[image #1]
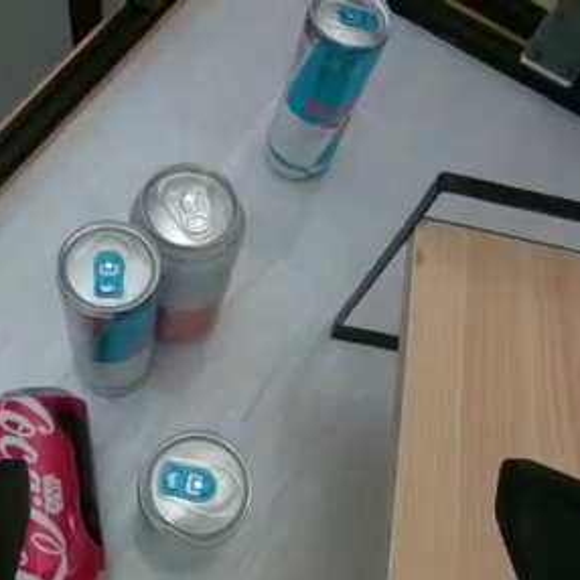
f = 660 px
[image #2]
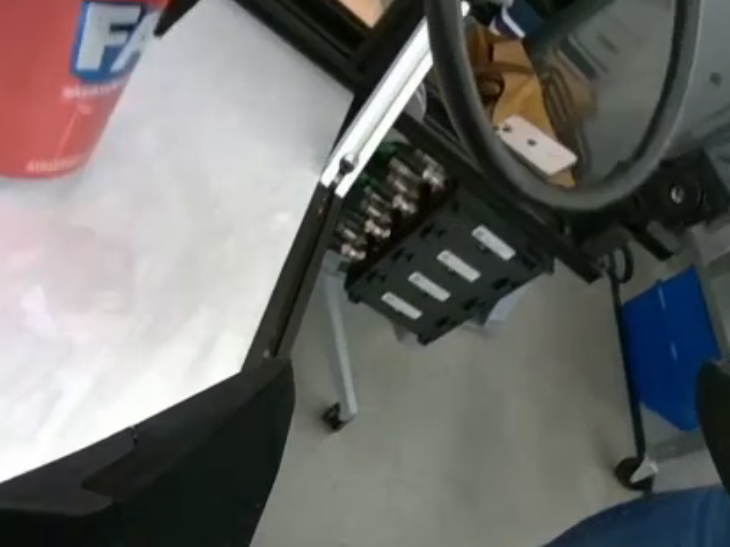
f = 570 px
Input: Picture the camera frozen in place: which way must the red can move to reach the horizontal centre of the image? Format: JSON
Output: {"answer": "right"}
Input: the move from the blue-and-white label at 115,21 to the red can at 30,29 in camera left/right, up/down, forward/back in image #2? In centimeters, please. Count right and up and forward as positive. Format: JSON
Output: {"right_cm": -2.2, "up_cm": -0.6, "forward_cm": -0.9}
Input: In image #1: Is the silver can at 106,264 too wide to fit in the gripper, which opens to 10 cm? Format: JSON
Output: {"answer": false}
